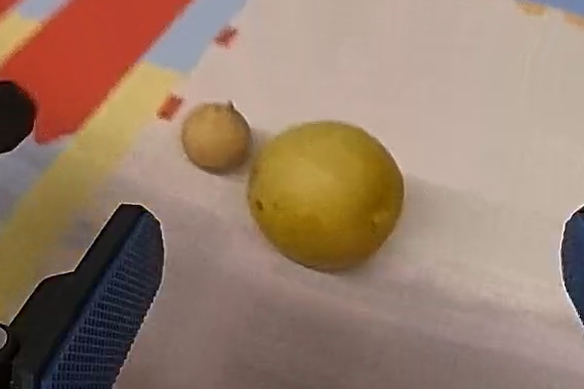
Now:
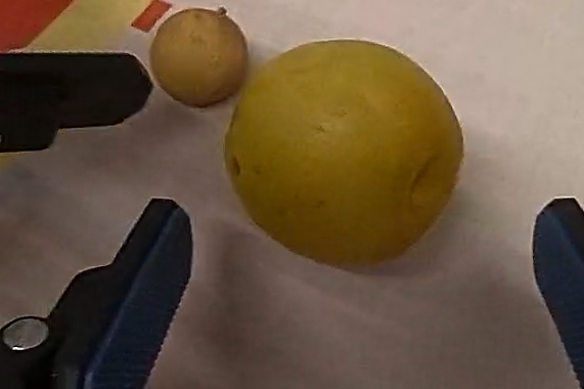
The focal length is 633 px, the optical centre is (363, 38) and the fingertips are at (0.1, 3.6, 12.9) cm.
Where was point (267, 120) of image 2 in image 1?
[277, 175]
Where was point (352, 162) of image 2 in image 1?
[332, 197]
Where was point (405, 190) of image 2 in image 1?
[367, 214]
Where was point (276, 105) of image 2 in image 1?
[281, 166]
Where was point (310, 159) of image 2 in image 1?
[306, 197]
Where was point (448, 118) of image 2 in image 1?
[393, 167]
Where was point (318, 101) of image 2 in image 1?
[311, 162]
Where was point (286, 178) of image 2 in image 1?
[293, 210]
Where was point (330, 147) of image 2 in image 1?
[318, 189]
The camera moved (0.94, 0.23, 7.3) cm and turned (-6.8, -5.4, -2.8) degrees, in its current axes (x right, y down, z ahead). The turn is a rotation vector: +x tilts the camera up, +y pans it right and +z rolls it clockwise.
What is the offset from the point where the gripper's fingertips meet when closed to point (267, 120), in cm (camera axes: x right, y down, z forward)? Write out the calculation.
Same point in image 1: (277, 175)
Lens distortion: small
Without the rotation = (277, 175) rotated by (6.8, 5.4, 2.8) degrees = (334, 94)
Disparity in x = 334 - 267 = 67 px
Pixels from centre = 334 - 363 = -29 px
Depth = (focal length * move right - pixels from centre * move ahead) / disparity = (633 * 0.94 - (-29) * 7.3) / 67 = (595.02 - (-211.7)) / 67 = 806.72 / 67 = 12.0 cm
Right of the camera = (x - centre x) * depth / focal length = (267 - 363) * 12.0 / 633 = -1.8 cm
Down from the camera = (y - centre y) * depth / focal length = (120 - 38) * 12.0 / 633 = 1.6 cm
Offset = (right, down, depth) - fingertips = (-1.8, 1.6, 12.0) - (0.1, 3.6, 12.9) = (-1.9, -2.0, -0.9) cm
If I closed now, would that point be between the fingertips? no
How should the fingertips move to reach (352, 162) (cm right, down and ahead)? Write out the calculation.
Same point in image 1: (332, 197)
Lens distortion: too large to triangulate
Depth ≈ 11.4 cm
Right of the camera = (x - centre x) * depth / focal length = (352 - 363) * 11.4 / 633 = -0.2 cm
Down from the camera = (y - centre y) * depth / focal length = (162 - 38) * 11.4 / 633 = 2.2 cm
Offset = (right, down, depth) - fingertips = (-0.2, 2.2, 11.4) - (0.1, 3.6, 12.9) = (-0.3, -1.4, -1.5) cm
If I closed now, would that point be between the fingertips? maybe
